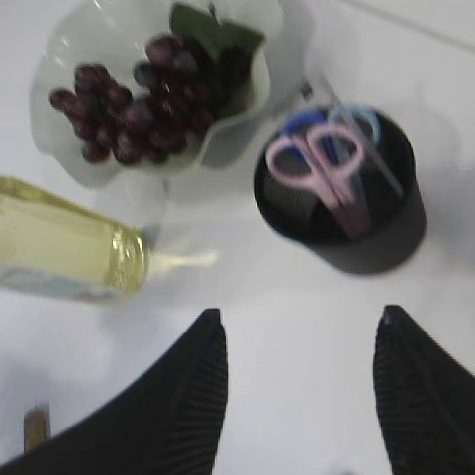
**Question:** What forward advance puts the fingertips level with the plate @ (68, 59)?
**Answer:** 356 mm.

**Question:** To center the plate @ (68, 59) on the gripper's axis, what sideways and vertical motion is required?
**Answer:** Left: 195 mm; up: 23 mm.

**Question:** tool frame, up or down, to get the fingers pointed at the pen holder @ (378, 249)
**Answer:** Down.

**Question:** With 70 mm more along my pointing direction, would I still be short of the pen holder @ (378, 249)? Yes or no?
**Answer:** Yes.

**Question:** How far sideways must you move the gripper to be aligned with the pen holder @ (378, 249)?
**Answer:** Right: 47 mm.

